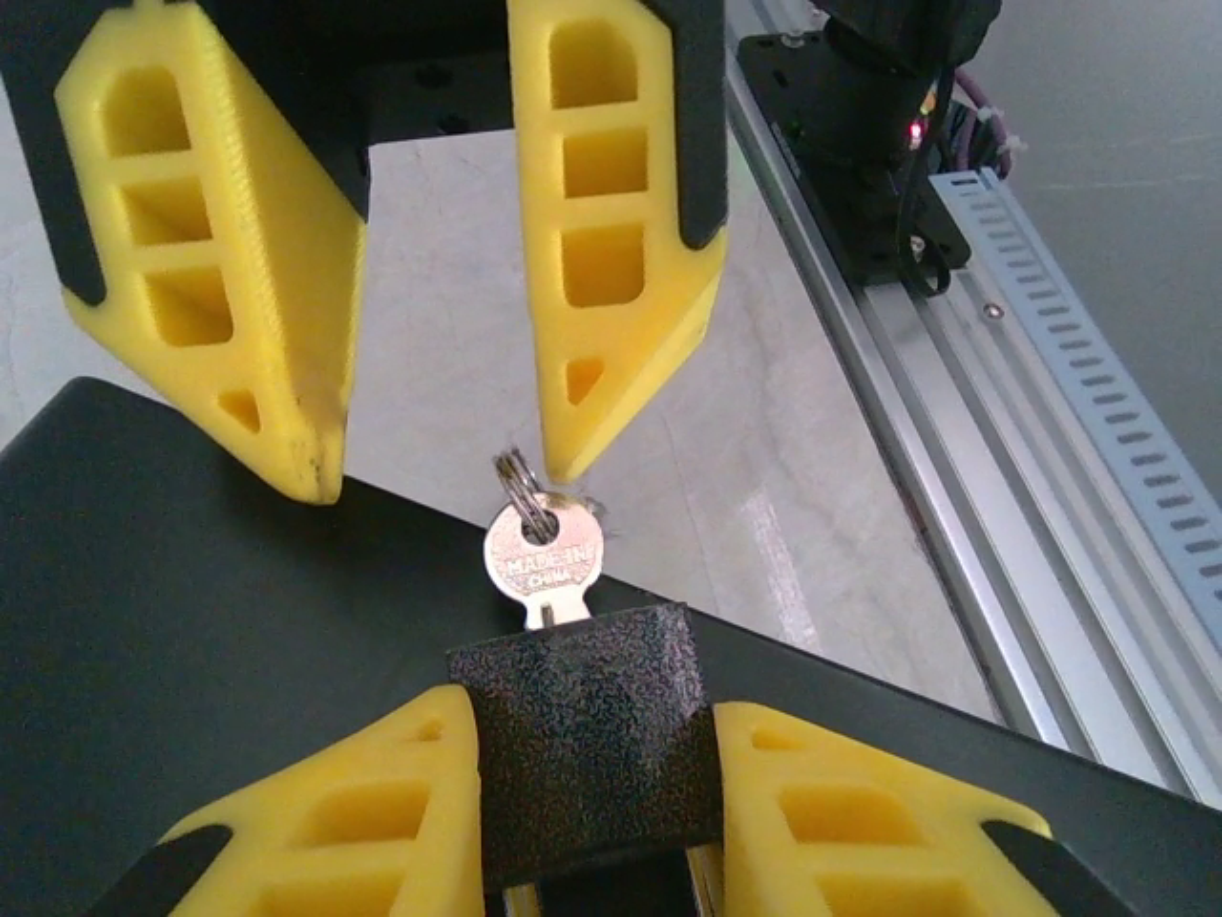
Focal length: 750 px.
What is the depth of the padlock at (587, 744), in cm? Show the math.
Actual span ≈ 2.6 cm
Edge pixels: (562, 627), (612, 861)
Span in the image = √((612 − 562)² + (861 − 627)²) = 239 px
Depth = focal length × actual span ÷ span in the image = 750 × 2.6 ÷ 239 = 8.2 cm
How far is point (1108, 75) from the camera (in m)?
0.479
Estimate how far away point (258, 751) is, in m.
0.103
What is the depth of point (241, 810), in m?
0.065
